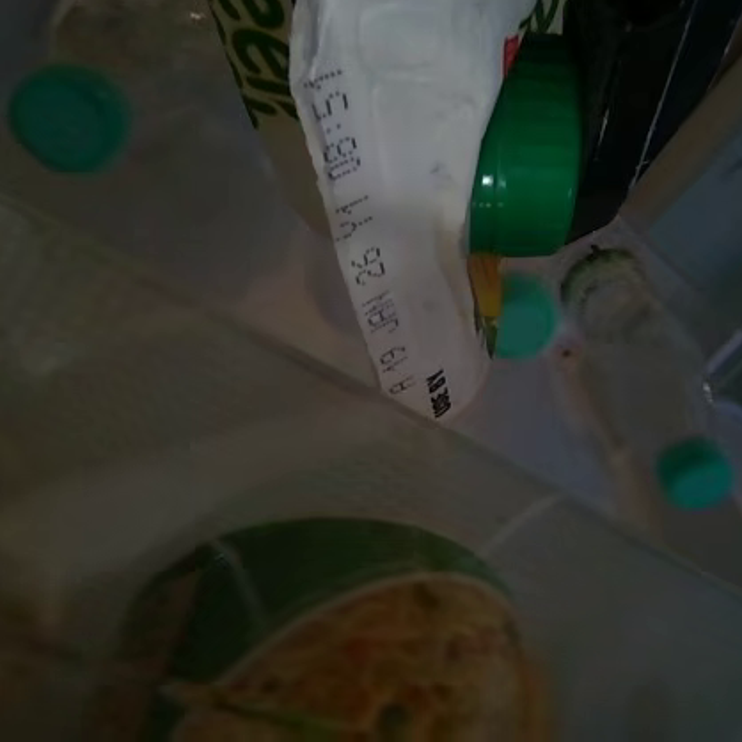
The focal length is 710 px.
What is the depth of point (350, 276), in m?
0.071
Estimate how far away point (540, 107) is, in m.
0.073
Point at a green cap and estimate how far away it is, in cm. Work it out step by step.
Position in the image: (522, 201)
Edge pixels: (514, 256), (548, 36)
Size in pixels = sqrt((548 - 514)**2 + (256 - 36)**2) = 223 px
Actual size ~ 2.4 cm
Depth = focal length * actual size / size in pixels = 710 * 2.4 / 223 = 7.6 cm
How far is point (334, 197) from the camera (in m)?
0.065
